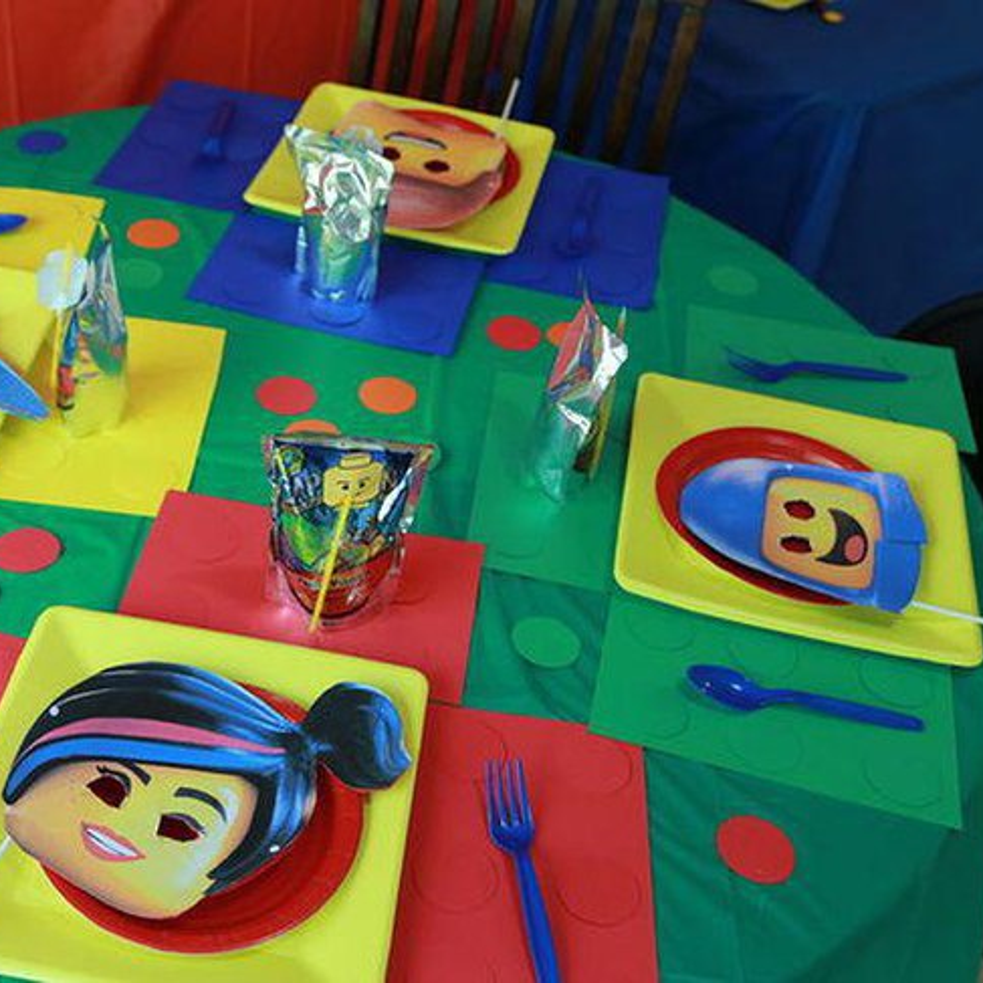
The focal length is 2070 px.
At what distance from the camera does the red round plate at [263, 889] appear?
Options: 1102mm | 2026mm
1102mm

